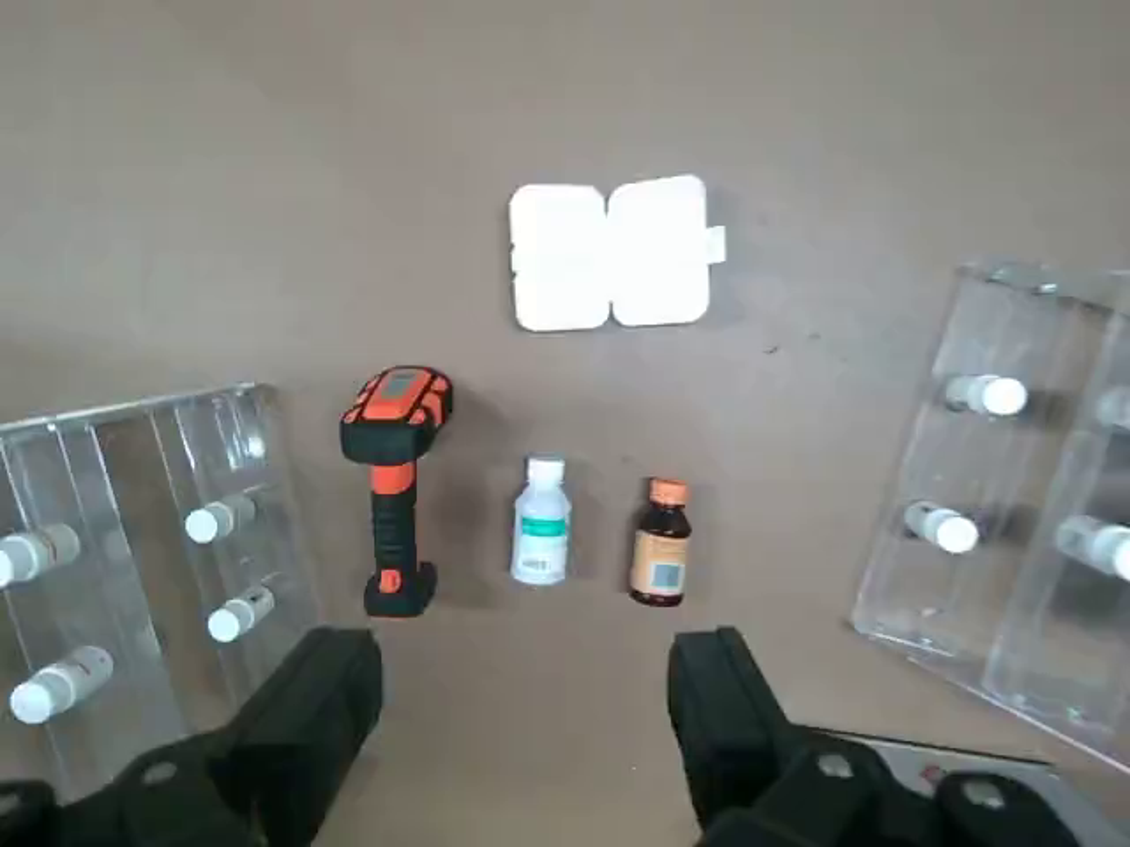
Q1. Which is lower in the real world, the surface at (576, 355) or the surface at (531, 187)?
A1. the surface at (576, 355)

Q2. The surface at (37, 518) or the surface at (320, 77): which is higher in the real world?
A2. the surface at (37, 518)

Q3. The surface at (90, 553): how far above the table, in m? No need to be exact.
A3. 0.09 meters

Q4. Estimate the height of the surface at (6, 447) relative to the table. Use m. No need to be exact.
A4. 0.12 meters

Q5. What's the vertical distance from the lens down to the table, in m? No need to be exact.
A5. 0.56 meters

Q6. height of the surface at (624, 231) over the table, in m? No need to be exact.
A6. 0.02 meters

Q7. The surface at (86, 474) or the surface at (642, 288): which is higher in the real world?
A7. the surface at (86, 474)

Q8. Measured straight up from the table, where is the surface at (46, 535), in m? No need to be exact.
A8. 0.11 meters

